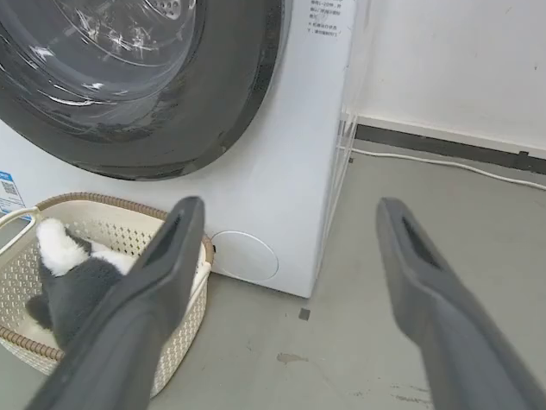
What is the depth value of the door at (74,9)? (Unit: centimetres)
51.6
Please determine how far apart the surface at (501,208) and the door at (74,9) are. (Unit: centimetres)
86.7
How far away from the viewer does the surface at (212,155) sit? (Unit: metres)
0.479
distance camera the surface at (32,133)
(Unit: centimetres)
55.3
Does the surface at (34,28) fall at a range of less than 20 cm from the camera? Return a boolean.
false
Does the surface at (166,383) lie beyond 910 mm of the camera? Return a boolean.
false
